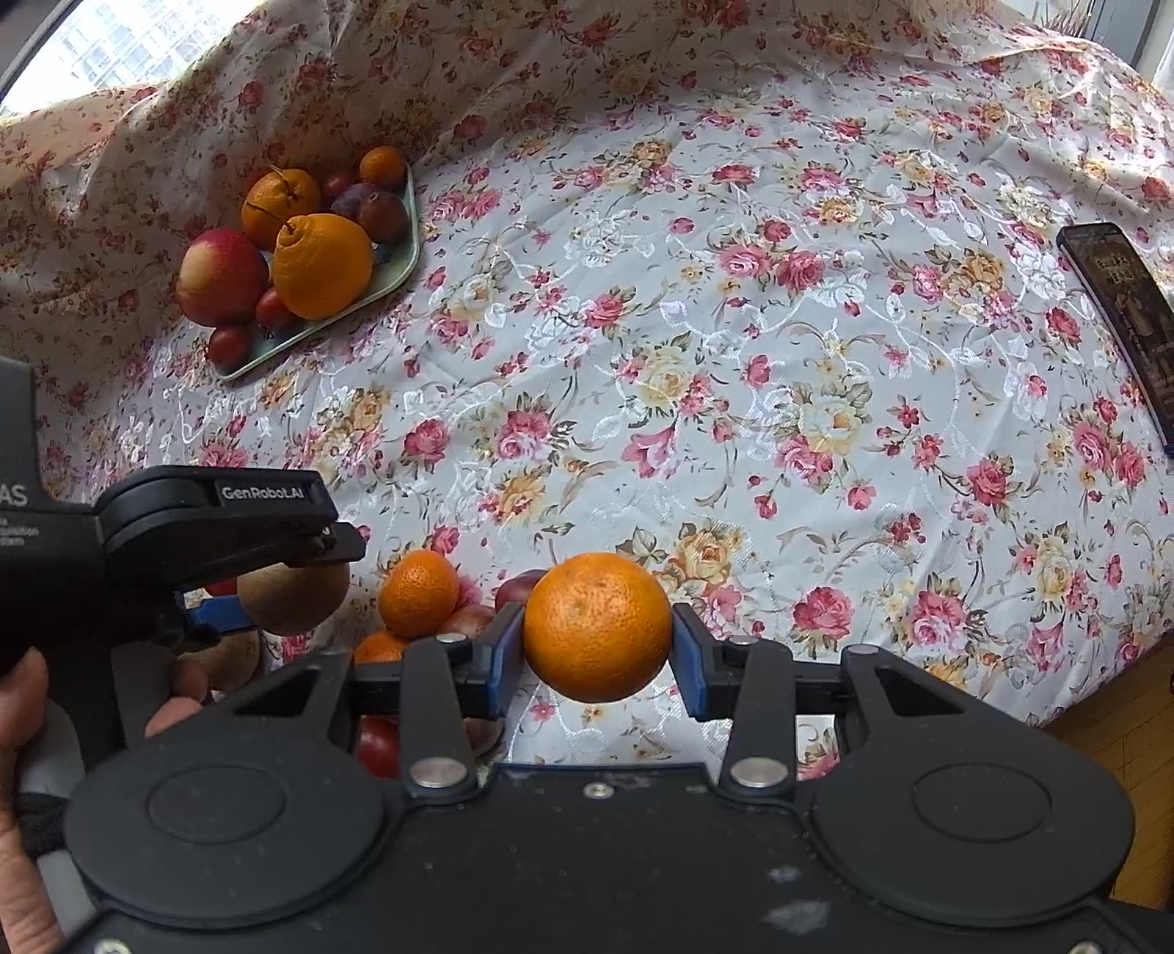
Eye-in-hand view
A tray lid slides in from the camera's right side. Which is hidden first: the red-yellow apple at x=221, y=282 or the mandarin at x=596, y=627? The mandarin.
If the camera focused exactly on the mandarin at x=596, y=627, would the red-yellow apple be blurred because it lies behind the focus or in front of the focus? Behind the focus.
If I put my fingers on the left side of the small red tomato at x=230, y=346, from the camera's view, are they between the small red tomato at x=230, y=346 and the mandarin at x=596, y=627? No.
In the OpenGL convention, where the camera looks down the negative z axis, which object has the more negative z value, the mandarin at x=596, y=627 or the red-yellow apple? The red-yellow apple.
Starting from the centre of the picture, which direction leads toward the red-yellow apple, left or right? Left.
If the image centre were the origin and the x-axis pointed right, would the small red tomato at x=230, y=346's x value be negative or positive? Negative.
